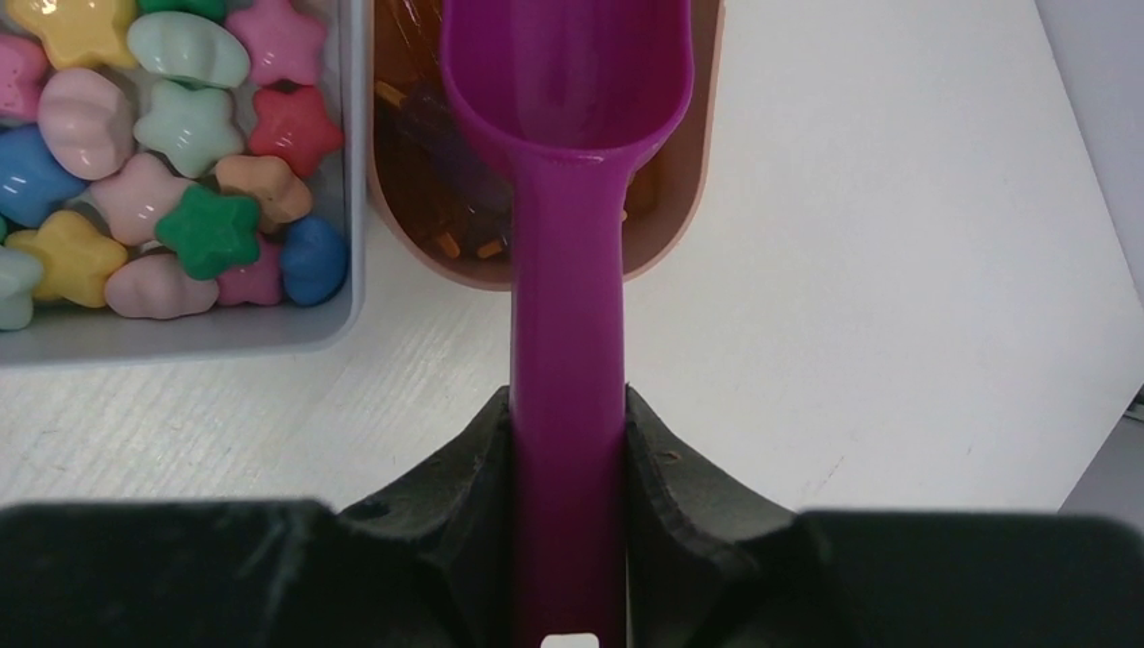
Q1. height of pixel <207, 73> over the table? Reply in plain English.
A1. Pixel <207, 73> is 1.9 cm above the table.

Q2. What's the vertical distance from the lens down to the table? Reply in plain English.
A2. The camera is 19.7 cm above the table.

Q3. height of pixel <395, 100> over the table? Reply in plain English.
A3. Relative to the table, the height of pixel <395, 100> is 2.5 cm.

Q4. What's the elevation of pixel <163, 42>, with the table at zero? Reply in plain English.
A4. Relative to the table, the height of pixel <163, 42> is 2.0 cm.

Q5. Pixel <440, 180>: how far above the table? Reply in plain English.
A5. Relative to the table, the height of pixel <440, 180> is 2.4 cm.

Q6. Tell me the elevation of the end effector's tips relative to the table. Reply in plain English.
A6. The tool tip's height over the table is 7.3 cm.

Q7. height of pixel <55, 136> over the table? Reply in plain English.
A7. Measured up from the table, pixel <55, 136> is at 1.9 cm.

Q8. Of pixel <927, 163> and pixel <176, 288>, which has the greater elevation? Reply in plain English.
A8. Of pixel <927, 163> and pixel <176, 288>, pixel <176, 288> is higher.

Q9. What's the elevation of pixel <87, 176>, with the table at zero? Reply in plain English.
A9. Relative to the table, the height of pixel <87, 176> is 1.6 cm.

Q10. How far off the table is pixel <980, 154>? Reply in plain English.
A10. Relative to the table, the height of pixel <980, 154> is 0.0 cm.

